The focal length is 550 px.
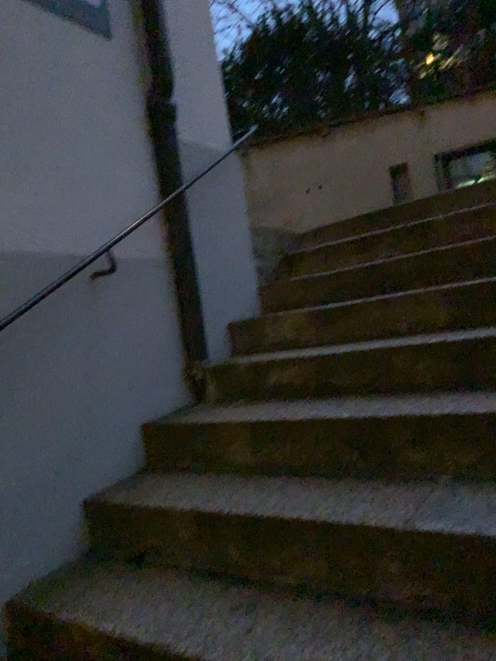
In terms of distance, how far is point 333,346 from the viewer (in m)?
2.15

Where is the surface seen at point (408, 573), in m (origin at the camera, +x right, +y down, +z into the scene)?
(0.36, 0.55, 1.22)

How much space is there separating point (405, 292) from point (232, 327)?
0.83 metres

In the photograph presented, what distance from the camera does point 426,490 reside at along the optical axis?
4.71ft

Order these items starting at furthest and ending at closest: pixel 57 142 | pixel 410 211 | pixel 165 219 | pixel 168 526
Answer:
pixel 410 211 > pixel 165 219 > pixel 57 142 > pixel 168 526

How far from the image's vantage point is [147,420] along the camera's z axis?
223 cm

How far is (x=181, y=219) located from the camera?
8.27 ft

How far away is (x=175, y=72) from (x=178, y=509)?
2.11m

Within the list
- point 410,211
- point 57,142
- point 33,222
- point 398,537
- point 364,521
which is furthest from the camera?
point 410,211

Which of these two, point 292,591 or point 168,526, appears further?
point 168,526

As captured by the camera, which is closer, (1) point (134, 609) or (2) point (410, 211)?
(1) point (134, 609)

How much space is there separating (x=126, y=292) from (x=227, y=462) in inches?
31.8

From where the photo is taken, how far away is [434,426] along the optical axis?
1.50 m

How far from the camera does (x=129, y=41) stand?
246 centimetres

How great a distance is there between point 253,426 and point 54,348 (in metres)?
0.74

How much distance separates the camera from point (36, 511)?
5.75ft

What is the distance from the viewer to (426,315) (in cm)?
215

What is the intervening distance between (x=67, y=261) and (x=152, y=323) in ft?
1.56

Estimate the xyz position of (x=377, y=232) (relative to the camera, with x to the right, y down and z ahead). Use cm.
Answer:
(70, -49, 297)

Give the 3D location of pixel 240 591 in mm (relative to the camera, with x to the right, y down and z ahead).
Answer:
(-17, 704, 1444)

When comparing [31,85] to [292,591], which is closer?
[292,591]

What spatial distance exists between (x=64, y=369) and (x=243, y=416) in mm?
658

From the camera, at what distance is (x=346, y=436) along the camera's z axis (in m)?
1.67
